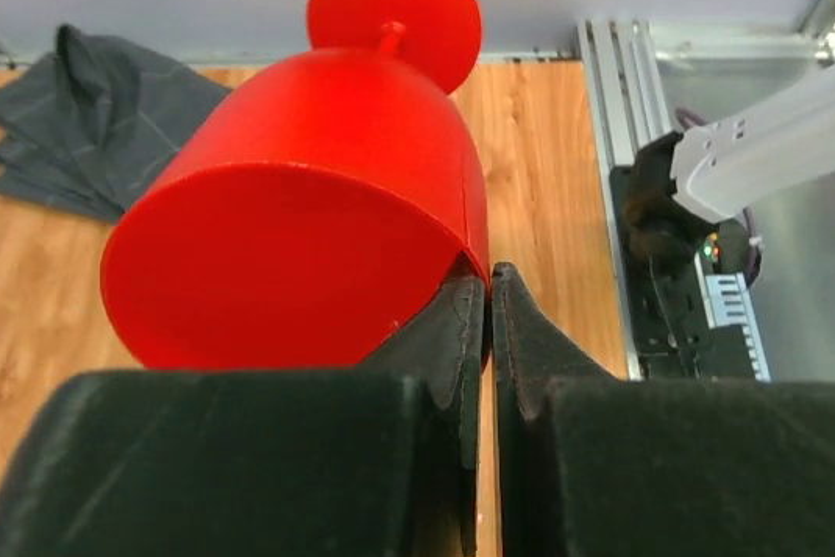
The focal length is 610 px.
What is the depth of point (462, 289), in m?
0.118
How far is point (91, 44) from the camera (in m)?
0.605
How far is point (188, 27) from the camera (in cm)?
73.5
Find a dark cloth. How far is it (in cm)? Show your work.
Position in the image: (97, 117)
Edges: (17, 197), (143, 48)
Size in pixels = sqrt((143 - 17)^2 + (197 - 48)^2) = 195 px
True size ≈ 19.8 cm
Distance from the camera = focal length * true size / size in pixels = 610 * 19.8 / 195 = 61.9 cm
